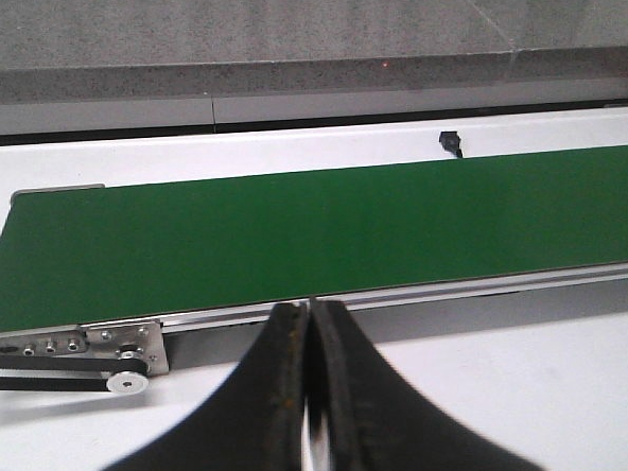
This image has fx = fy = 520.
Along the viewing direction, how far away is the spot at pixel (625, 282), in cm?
49.7 centimeters
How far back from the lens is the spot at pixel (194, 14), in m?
0.673 meters
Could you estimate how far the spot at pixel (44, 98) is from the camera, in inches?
23.1 inches
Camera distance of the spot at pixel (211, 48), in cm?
60.7 centimeters
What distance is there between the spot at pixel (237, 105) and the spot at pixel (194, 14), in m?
0.147 meters
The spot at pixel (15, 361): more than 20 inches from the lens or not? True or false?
false
